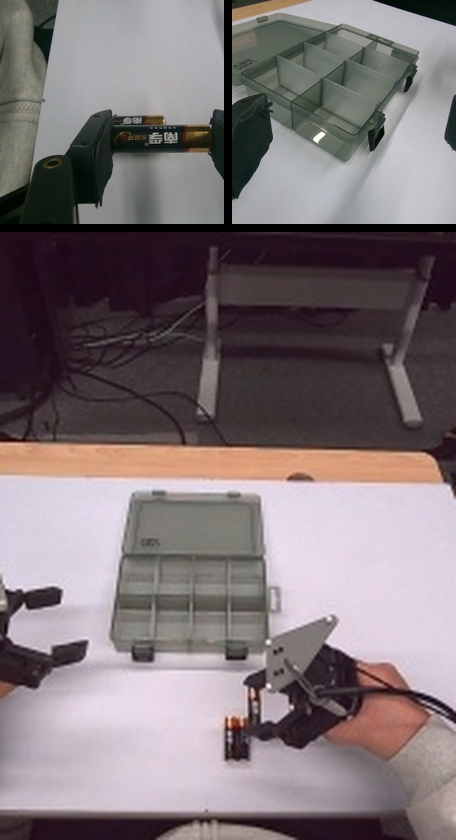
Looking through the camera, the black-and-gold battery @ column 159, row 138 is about 8.3 centimeters away.
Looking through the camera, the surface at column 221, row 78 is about 17.2 centimeters away.
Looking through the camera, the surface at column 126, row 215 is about 14.4 centimeters away.
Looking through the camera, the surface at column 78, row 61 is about 19.5 centimeters away.
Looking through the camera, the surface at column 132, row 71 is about 18.5 centimeters away.
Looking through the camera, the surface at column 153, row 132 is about 8.4 centimeters away.
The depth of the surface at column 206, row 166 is 14.8 centimeters.
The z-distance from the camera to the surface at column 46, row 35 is 31.9 centimeters.
